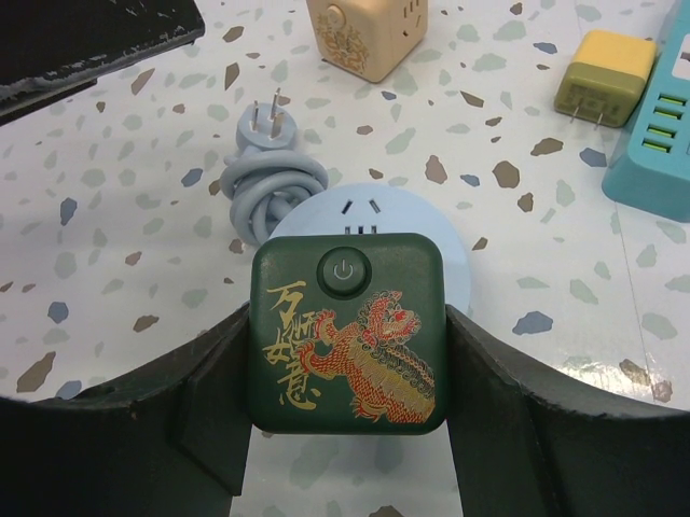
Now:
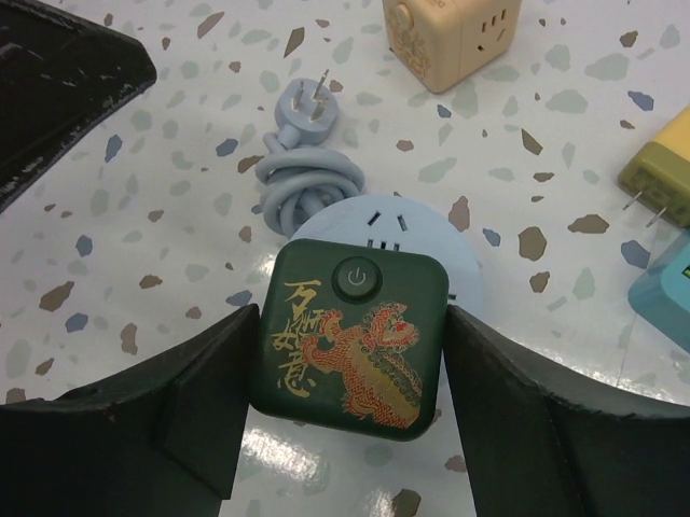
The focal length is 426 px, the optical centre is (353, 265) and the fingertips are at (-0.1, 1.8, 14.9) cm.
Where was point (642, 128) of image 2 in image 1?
[555, 66]
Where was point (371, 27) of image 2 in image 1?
[299, 48]
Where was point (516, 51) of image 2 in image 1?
[432, 37]
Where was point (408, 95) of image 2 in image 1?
[352, 91]
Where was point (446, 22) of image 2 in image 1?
[376, 6]
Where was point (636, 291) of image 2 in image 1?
[608, 183]
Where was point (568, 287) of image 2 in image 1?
[551, 199]
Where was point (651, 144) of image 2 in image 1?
[573, 65]
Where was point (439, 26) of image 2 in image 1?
[371, 11]
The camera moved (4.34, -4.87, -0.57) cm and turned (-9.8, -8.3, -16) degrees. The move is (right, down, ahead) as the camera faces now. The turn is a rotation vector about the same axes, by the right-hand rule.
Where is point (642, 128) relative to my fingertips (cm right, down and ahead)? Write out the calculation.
In image 1: (555, 66)
Lens distortion: small
With the camera's turn undone = (555, 66) rotated by (9.8, 8.3, 16) degrees = (731, 32)
Parallax in y = 32 - 128 = -96 px
Pixels from centre = 32 - 265 = -233 px
Depth = (focal length * move down - pixels from centre * move ahead) / parallax = (426 * (-4.87) - (-233) * (-0.57)) / (-96) = (-2074.62 - 132.81) / (-96) = -2207.43 / (-96) = 23.0 cm
Right of the camera ≈ 15.9 cm
Down from the camera ≈ -7.5 cm
Offset = (right, down, depth) - fingertips = (15.9, -7.5, 23.0) - (-0.1, 1.8, 14.9) = (16.0, -9.3, 8.1) cm
Would the fingertips close on that exact spot? no
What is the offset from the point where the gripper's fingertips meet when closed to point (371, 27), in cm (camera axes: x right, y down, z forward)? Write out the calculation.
In image 1: (299, 48)
Lens distortion: small
With the camera's turn undone = (299, 48) rotated by (9.8, 8.3, 16) degrees = (438, -52)
Parallax in y = -52 - 27 = -79 px
Pixels from centre = -52 - 265 = -317 px
Depth = (focal length * move down - pixels from centre * move ahead) / parallax = (426 * (-4.87) - (-317) * (-0.57)) / (-79) = (-2074.62 - 180.69) / (-79) = -2255.31 / (-79) = 28.5 cm
Right of the camera ≈ 1.2 cm
Down from the camera ≈ -16.1 cm
Offset = (right, down, depth) - fingertips = (1.2, -16.1, 28.5) - (-0.1, 1.8, 14.9) = (1.3, -17.9, 13.6) cm
Would the fingertips close on that exact spot? no
